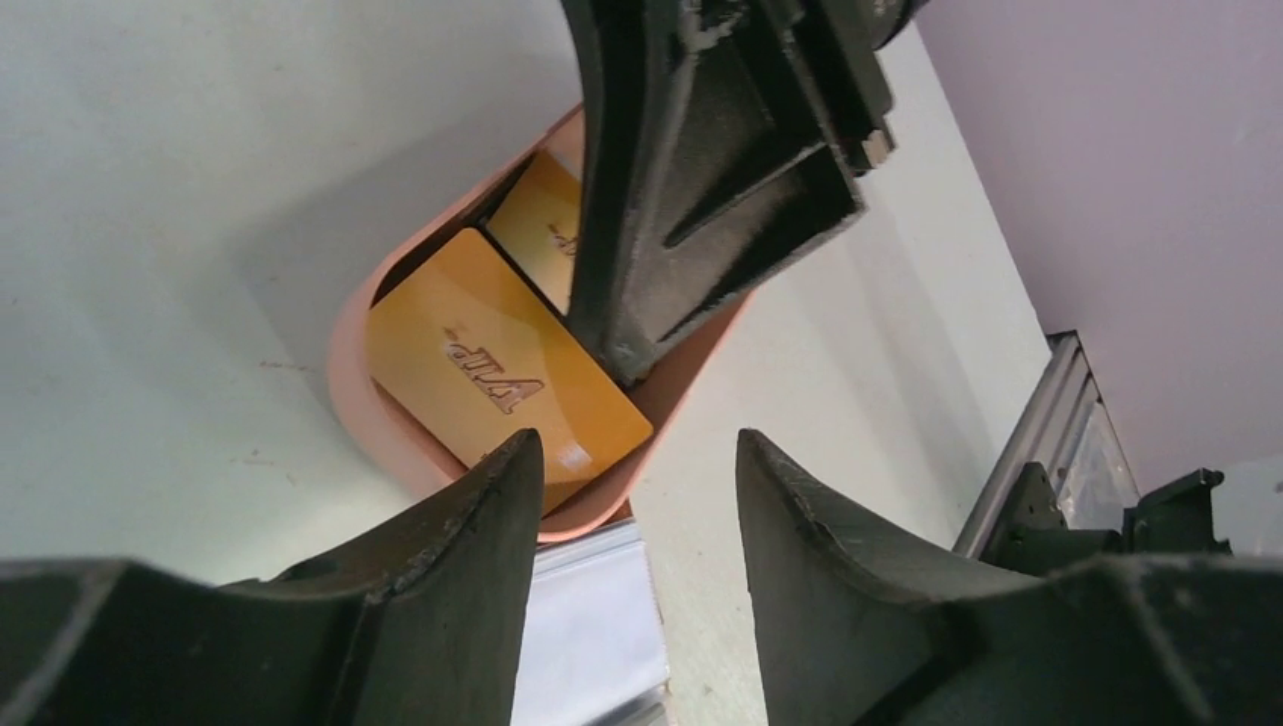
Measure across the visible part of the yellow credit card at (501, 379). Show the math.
Real size: about 5.1 cm
Endpoints: (437, 437), (562, 325)
Size in pixels = sqrt((562 - 437)^2 + (437 - 325)^2) = 168 px
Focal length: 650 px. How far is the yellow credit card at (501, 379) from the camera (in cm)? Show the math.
Depth = focal length * real size / size in pixels = 650 * 5.1 / 168 = 19.7 cm
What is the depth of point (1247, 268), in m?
0.54
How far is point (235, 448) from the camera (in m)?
0.18
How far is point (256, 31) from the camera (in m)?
0.20
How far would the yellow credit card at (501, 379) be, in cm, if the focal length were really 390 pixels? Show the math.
Depth = focal length * real size / size in pixels = 390 * 5.1 / 168 = 11.8 cm
